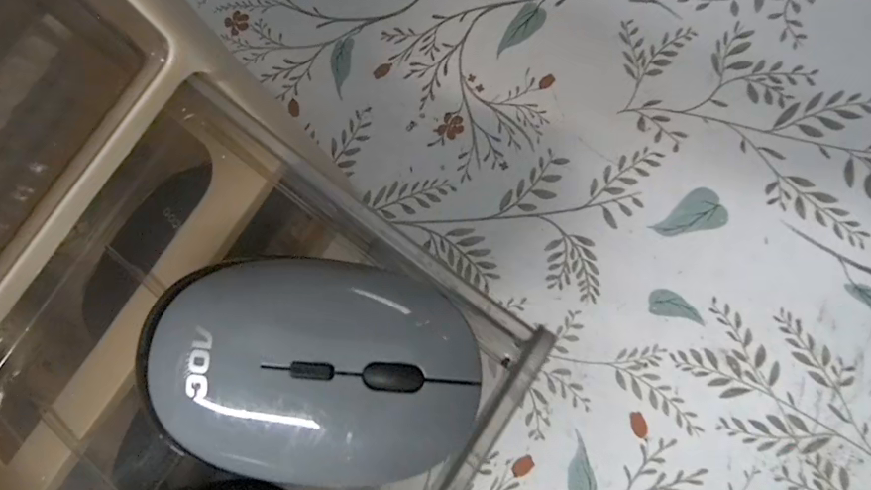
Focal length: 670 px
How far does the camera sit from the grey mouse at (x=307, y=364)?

Somewhere near 18.2 cm.

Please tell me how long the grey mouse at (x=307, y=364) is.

9.7 cm or so.

